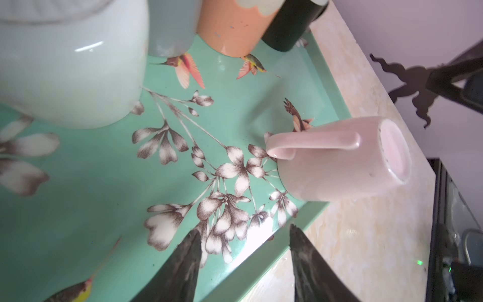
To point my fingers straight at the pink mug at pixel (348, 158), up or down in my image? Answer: up
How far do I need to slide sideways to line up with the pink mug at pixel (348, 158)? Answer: right by 0.087 m
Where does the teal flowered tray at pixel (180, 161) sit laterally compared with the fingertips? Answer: left by 0.059 m
